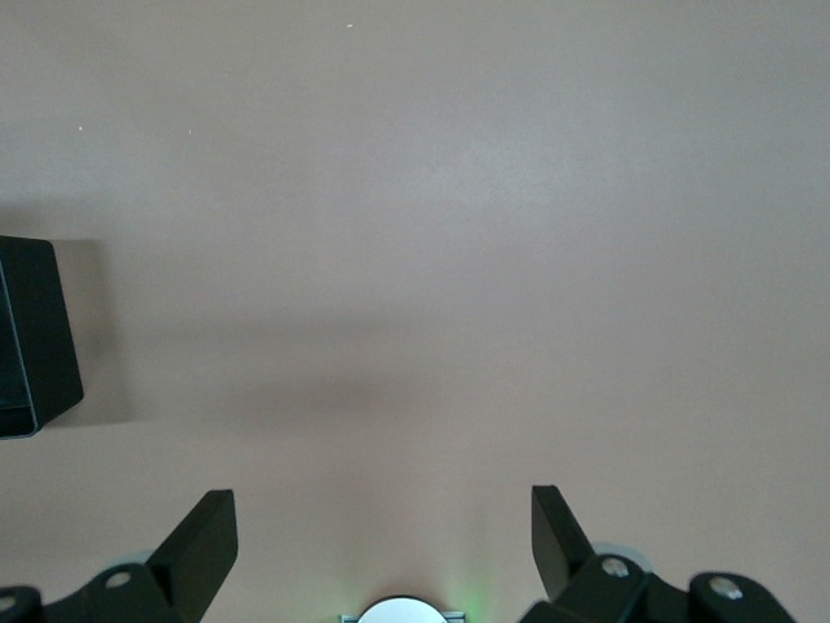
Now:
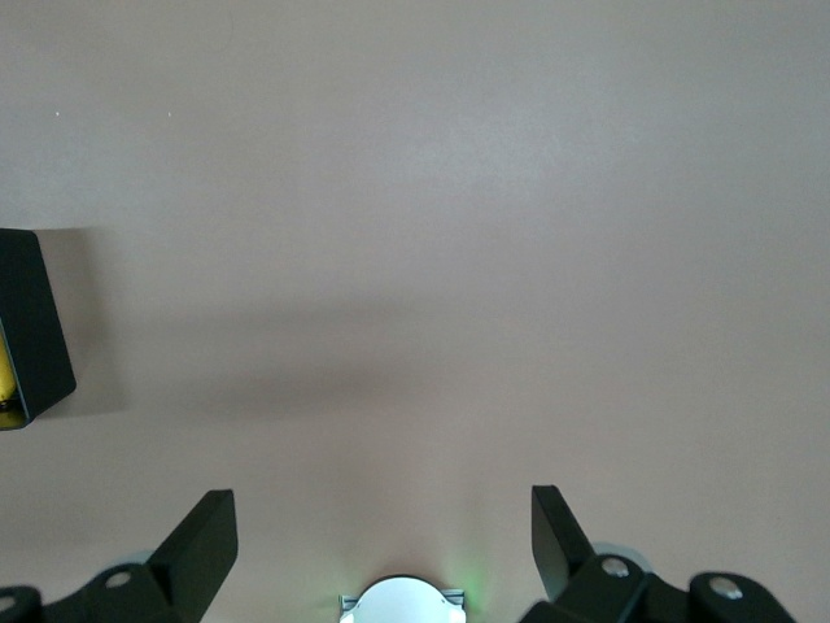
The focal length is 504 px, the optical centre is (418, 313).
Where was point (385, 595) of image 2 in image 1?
[386, 615]
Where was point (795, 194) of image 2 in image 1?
[798, 225]
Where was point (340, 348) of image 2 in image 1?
[348, 365]
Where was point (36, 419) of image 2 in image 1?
[45, 428]
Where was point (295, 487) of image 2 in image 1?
[298, 503]
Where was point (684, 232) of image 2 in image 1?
[689, 260]
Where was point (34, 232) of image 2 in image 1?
[50, 242]
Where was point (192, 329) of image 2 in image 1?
[202, 341]
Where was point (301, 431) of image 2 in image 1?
[306, 447]
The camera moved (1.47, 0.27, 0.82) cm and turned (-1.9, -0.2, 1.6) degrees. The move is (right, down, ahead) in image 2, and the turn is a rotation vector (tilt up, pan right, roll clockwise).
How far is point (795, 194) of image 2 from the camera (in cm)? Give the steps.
Match in image 1: (798, 225)
Lens distortion: small
Without the rotation = (798, 225) rotated by (1.9, 0.2, -1.6) degrees = (800, 197)
Disparity in x = 800 − 795 = 5 px, too small to triangulate
Depth by eye ≈ 64.6 cm
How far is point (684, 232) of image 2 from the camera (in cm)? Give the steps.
Match in image 1: (689, 260)
Lens distortion: small
Without the rotation = (689, 260) rotated by (1.9, 0.2, -1.6) degrees = (691, 235)
Disparity in x = 691 − 684 = 7 px, too small to triangulate
Depth by eye ≈ 65.7 cm
